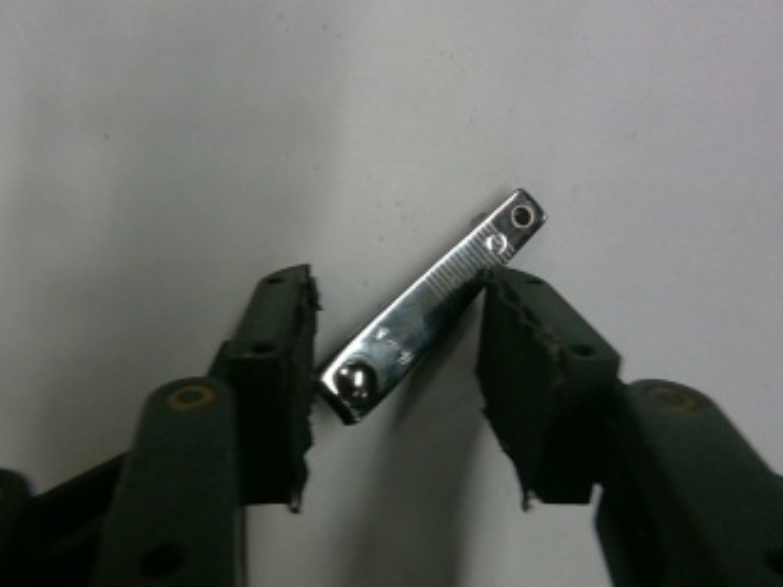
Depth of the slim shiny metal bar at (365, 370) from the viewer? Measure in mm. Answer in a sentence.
The slim shiny metal bar at (365, 370) appears at a camera distance of 101 millimeters.
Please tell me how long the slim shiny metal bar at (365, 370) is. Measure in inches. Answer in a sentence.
Lengthwise, the slim shiny metal bar at (365, 370) comes in at around 2.3 inches.
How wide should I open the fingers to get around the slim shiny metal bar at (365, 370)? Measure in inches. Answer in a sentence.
To fit around the slim shiny metal bar at (365, 370), the fingers should spread 0.4 inches.
